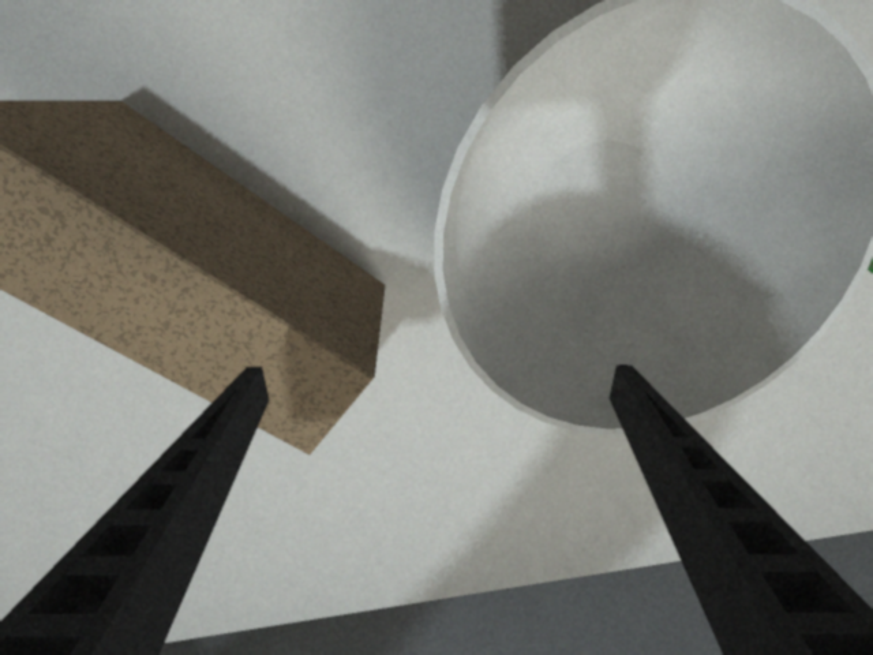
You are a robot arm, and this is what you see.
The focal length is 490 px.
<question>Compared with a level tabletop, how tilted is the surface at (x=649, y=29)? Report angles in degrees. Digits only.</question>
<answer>65</answer>
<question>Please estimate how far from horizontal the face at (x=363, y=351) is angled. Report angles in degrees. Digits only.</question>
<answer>90</answer>
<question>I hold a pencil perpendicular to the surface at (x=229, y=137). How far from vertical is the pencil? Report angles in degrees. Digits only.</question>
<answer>0</answer>
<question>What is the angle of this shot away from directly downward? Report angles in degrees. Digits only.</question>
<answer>25</answer>
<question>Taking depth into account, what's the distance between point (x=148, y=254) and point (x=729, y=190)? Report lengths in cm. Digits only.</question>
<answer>22.2</answer>
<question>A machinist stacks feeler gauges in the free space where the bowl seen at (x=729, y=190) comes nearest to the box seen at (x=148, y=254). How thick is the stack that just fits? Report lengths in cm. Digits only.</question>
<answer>2.6</answer>
